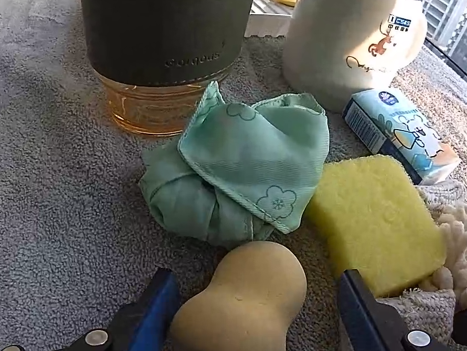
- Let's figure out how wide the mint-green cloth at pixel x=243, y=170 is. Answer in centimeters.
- 7.1 cm
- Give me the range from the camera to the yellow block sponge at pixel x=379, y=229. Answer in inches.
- 5.1 in
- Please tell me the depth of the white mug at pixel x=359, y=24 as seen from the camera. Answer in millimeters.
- 164 mm
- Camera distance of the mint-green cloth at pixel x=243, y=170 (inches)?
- 4.2 in
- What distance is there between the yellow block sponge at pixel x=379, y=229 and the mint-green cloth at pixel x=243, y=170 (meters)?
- 0.067 m
